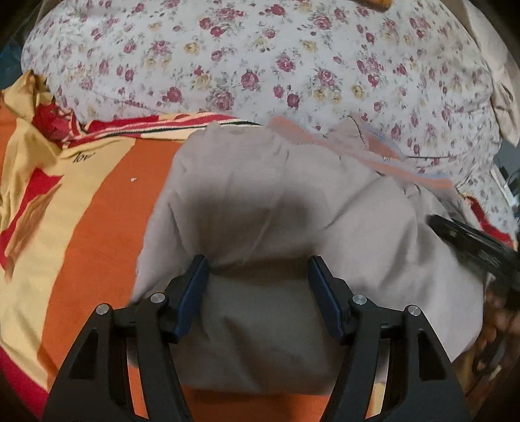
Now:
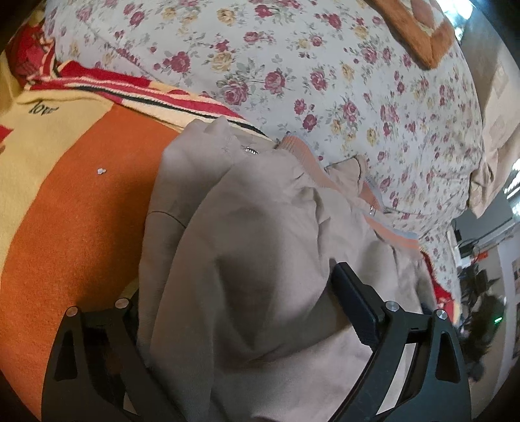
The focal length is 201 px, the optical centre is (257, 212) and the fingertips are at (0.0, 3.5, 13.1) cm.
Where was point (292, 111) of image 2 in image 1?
[274, 97]
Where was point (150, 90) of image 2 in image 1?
[160, 121]
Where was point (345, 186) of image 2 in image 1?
[347, 144]
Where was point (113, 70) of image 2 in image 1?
[129, 117]
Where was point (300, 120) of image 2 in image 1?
[284, 102]
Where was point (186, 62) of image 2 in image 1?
[178, 93]
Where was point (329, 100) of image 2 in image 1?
[302, 76]
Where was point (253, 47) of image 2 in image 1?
[222, 62]
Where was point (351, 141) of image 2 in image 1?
[339, 103]
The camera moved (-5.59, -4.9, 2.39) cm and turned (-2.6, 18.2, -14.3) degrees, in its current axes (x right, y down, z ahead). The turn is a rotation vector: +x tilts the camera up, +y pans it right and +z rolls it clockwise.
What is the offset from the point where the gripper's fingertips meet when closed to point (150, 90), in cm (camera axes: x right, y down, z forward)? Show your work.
Same point in image 1: (160, 121)
Lens distortion: too large to triangulate
Depth ≈ 16.5 cm
Right of the camera ≈ -11.5 cm
Down from the camera ≈ -13.3 cm
Offset = (right, down, depth) − fingertips = (-11.5, -13.3, 16.5) − (0.0, 3.5, 13.1) = (-11.5, -16.8, 3.4) cm
Between the fingers? no
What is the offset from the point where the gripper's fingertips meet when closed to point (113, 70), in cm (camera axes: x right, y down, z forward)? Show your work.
Same point in image 1: (129, 117)
Lens distortion: too large to triangulate
Depth ≈ 14.4 cm
Right of the camera ≈ -16.9 cm
Down from the camera ≈ -16.8 cm
Offset = (right, down, depth) − fingertips = (-16.9, -16.8, 14.4) − (0.0, 3.5, 13.1) = (-16.9, -20.3, 1.3) cm
Between the fingers? no
